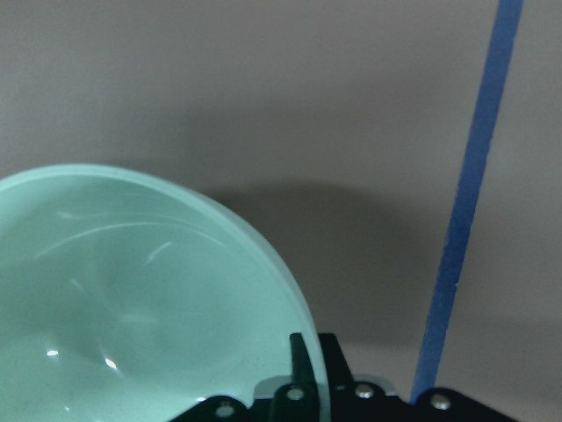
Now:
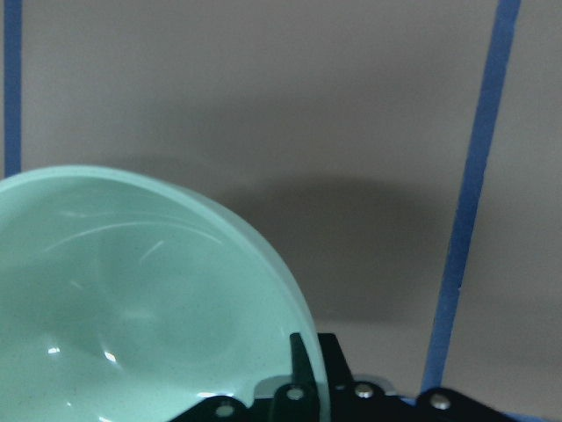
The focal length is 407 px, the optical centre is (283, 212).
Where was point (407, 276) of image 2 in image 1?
[404, 228]
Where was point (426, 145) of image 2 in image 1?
[436, 61]
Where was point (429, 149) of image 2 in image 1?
[440, 67]
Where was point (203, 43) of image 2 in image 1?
out of view
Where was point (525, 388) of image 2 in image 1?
[543, 376]
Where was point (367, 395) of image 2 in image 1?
on the gripper
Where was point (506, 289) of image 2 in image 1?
[526, 250]
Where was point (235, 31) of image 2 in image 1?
out of view
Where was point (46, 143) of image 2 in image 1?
out of view
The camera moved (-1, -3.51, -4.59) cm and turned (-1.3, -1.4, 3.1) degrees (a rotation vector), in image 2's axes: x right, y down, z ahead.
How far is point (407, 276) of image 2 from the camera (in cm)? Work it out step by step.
Same point in image 1: (404, 228)
Lens distortion: small
Corrected for the turn = (404, 228) rotated by (1.3, 1.4, -3.1) degrees = (415, 212)
Shift in y = 212 − 276 = -64 px
Pixels from centre = 212 − 212 = 0 px
Depth = (focal length × move down − pixels from centre × move ahead) ÷ shift = (407 × (-3.51) − 0 × (-4.59)) ÷ (-64) = (-1428.57 − 0) ÷ (-64) = -1428.57 ÷ (-64) = 22.3 cm
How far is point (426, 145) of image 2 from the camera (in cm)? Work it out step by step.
Same point in image 1: (436, 61)
Lens distortion: small
Corrected for the turn = (436, 61) rotated by (1.3, 1.4, -3.1) degrees = (440, 40)
Shift in y = 40 − 145 = -105 px
Pixels from centre = 40 − 212 = -172 px
Depth = (focal length × move down − pixels from centre × move ahead) ÷ shift = (407 × (-3.51) − (-172) × (-4.59)) ÷ (-105) = (-1428.57 − 789.48) ÷ (-105) = -2218.05 ÷ (-105) = 21.1 cm
